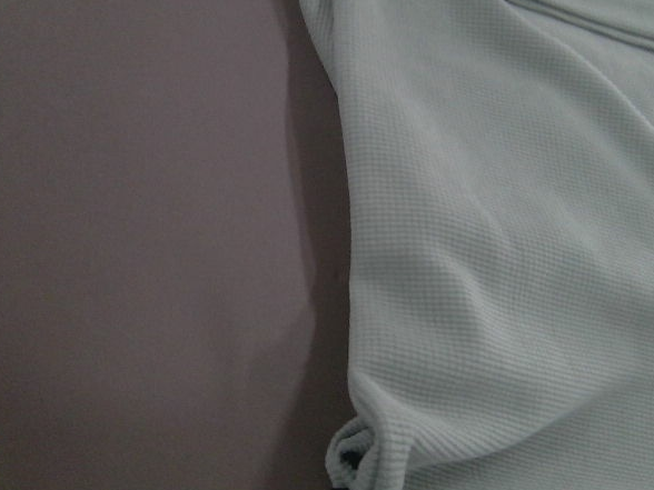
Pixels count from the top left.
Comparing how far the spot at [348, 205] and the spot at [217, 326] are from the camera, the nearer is the spot at [217, 326].
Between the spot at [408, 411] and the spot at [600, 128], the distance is 6 in.
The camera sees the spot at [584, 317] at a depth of 8 in.
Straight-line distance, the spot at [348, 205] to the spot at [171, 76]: 3 in.
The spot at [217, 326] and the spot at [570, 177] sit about 6 in from each other.
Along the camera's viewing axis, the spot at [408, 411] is 6 in out.
